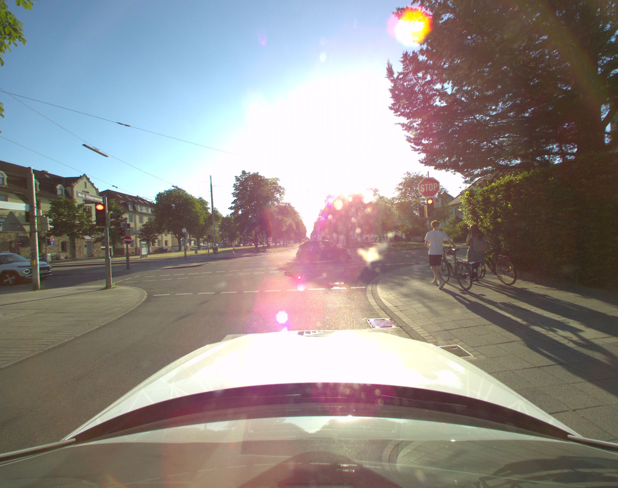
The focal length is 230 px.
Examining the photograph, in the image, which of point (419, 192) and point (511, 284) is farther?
point (419, 192)

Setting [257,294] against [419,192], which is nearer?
[257,294]

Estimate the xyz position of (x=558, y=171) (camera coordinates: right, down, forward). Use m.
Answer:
(5.57, -1.60, 5.24)

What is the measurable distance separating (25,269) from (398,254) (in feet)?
72.8

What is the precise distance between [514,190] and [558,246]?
5.61 ft

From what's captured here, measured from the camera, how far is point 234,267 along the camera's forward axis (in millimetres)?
14220

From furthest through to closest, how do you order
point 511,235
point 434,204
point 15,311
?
point 434,204 → point 511,235 → point 15,311

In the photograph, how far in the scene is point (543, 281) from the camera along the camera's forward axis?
6.09m

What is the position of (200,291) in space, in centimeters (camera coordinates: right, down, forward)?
(-372, 158, 765)

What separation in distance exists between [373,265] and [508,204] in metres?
7.00

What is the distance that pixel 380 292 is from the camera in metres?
6.56

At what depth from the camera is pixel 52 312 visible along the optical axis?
523 cm

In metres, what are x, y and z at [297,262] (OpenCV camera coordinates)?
(-0.98, 1.18, 13.93)

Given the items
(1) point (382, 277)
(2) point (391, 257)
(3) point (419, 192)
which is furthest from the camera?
(2) point (391, 257)

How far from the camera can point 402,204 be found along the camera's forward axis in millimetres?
35586

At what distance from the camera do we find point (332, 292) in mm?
6822

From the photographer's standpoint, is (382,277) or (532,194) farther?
(382,277)

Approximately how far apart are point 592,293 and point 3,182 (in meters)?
63.4

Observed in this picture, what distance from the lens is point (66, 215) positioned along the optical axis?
3219cm

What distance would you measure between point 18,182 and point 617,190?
65.4 metres

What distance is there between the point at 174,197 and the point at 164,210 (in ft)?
17.0

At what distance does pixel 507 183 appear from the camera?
256 inches

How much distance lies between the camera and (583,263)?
16.7 ft
